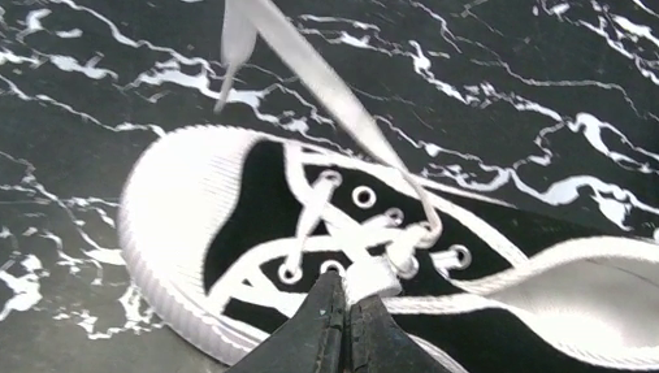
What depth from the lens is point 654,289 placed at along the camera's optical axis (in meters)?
0.213

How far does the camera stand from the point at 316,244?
8.18 inches

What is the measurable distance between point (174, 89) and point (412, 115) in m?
0.123

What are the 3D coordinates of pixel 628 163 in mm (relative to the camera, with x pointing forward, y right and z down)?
(292, 159, -12)

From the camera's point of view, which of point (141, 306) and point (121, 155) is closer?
point (141, 306)

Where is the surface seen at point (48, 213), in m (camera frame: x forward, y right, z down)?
(0.258, -0.126, 0.013)

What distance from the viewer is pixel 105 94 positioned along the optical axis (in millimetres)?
290

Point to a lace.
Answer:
(368, 273)

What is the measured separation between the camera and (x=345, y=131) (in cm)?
28.9

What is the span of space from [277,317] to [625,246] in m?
0.124

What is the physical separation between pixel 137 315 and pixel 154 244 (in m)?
0.044

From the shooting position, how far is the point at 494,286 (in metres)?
0.191

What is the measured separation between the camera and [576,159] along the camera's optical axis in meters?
0.291

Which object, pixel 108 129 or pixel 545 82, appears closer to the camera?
pixel 108 129

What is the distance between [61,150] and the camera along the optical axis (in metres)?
0.273

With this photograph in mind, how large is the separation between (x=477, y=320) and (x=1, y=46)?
274mm

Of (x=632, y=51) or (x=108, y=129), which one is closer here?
(x=108, y=129)

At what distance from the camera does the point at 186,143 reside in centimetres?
23.5
